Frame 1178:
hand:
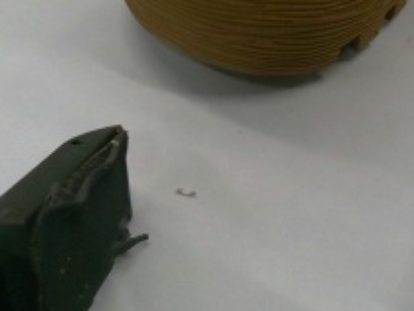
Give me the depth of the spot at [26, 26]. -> about 14.6 centimetres
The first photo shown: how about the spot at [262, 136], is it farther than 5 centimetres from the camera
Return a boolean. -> true
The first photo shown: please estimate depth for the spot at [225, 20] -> about 10.0 centimetres
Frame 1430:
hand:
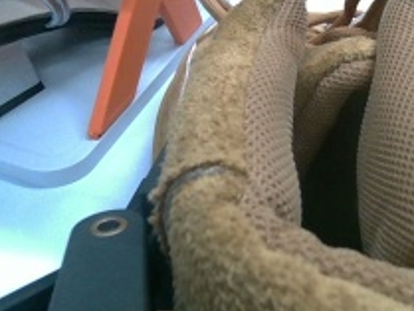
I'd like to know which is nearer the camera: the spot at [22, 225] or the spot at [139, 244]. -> the spot at [139, 244]
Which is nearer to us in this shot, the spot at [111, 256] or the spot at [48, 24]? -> the spot at [111, 256]
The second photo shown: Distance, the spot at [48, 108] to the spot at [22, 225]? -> about 7.3 centimetres
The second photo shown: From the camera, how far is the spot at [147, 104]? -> about 27.8 centimetres
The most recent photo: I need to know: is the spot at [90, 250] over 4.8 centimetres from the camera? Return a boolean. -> true
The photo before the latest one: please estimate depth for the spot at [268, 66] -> about 11.0 centimetres
